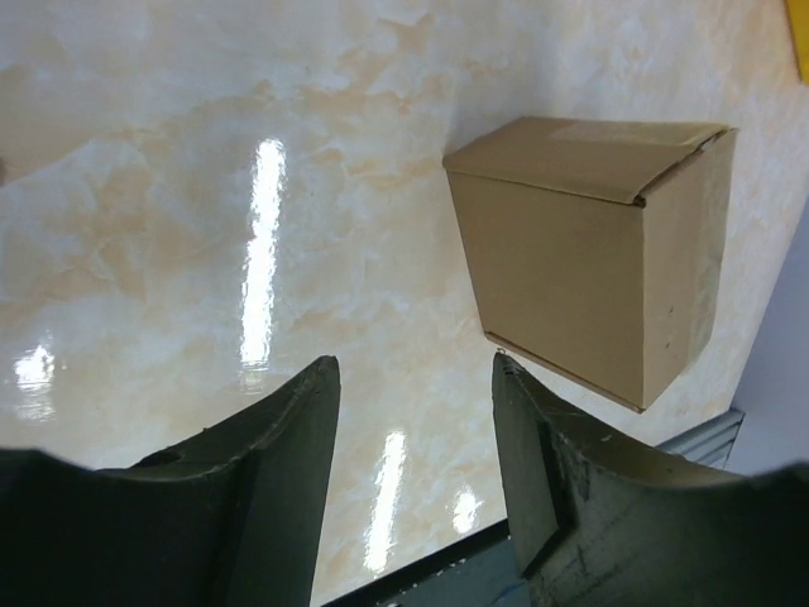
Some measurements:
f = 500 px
(1) For a 250 mm opening, is the box narrow enough?
Solution: yes
(2) How far back from the lens is the box? Roughly is fine.
Solution: 196 mm
